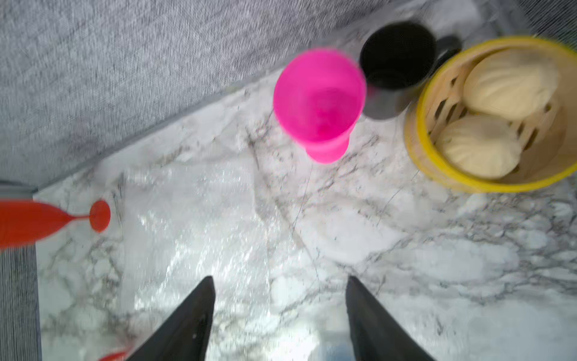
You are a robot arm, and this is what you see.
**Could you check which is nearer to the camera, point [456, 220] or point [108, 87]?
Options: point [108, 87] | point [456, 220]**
point [456, 220]

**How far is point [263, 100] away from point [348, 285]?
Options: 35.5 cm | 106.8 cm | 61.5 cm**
35.5 cm

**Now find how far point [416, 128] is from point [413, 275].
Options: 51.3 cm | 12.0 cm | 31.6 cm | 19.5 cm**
19.5 cm

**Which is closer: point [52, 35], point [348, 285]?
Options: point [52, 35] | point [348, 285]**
point [348, 285]

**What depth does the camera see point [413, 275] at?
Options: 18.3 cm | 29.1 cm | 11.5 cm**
29.1 cm

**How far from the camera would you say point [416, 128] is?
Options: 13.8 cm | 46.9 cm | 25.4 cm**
25.4 cm

